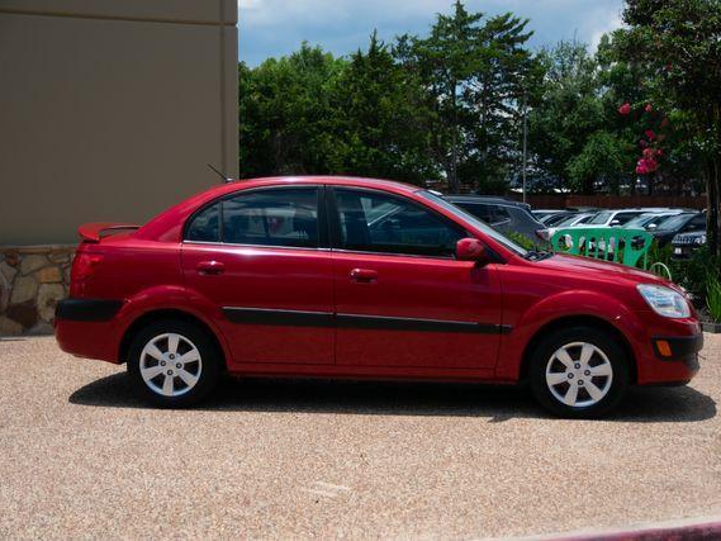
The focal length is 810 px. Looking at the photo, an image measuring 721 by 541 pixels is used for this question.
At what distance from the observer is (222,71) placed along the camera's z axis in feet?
31.7

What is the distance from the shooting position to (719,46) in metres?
10.1

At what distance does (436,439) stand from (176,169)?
5.61 meters

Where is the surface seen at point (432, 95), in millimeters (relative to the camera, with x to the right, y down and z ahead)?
(4706, -11390, 52631)

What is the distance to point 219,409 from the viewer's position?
587 cm

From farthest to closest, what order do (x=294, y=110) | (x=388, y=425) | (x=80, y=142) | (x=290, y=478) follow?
(x=294, y=110)
(x=80, y=142)
(x=388, y=425)
(x=290, y=478)

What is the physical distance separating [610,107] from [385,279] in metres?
50.3

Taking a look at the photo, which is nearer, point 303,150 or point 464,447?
point 464,447

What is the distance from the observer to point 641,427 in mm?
5399

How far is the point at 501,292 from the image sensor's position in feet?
18.2

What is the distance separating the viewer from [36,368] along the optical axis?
7305mm

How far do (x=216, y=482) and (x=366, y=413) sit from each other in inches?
64.4

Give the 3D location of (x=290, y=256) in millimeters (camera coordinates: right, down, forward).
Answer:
(-492, -99, 5727)

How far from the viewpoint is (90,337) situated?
19.4 feet

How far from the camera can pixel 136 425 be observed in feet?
17.9

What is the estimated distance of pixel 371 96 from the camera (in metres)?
44.7

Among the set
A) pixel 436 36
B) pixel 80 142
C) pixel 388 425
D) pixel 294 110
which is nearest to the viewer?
pixel 388 425

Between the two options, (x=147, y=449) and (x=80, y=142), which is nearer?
(x=147, y=449)

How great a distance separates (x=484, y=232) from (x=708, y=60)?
620 centimetres

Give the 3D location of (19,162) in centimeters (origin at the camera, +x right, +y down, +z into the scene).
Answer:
(-383, -121, 919)

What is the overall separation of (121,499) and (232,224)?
233 cm

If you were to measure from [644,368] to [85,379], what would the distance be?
4479 millimetres

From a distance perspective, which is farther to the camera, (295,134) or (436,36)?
(436,36)
